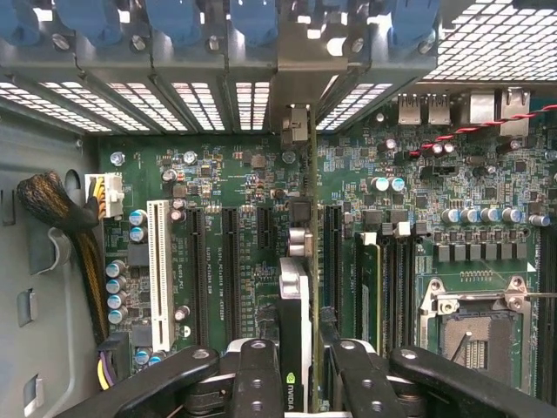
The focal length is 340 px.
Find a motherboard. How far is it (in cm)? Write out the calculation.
Location: (428, 239)
Edge pixels: (103, 231), (539, 254)
Span in pixels = sqrt((539 - 103)^2 + (254 - 231)^2) = 437 px
Physical span ≈ 27.4 cm
Depth = focal length * physical span / span in pixels = 340 * 27.4 / 437 = 21.3 cm
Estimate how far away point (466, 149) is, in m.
0.213
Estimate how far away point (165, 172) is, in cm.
19.9
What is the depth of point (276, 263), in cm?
20.9
